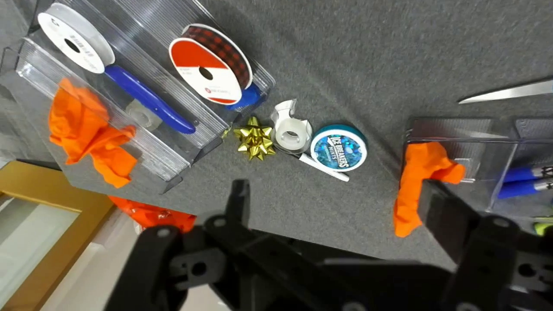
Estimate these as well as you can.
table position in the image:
(337,47)
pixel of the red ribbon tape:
(211,63)
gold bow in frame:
1
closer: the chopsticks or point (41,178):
no chopsticks in view
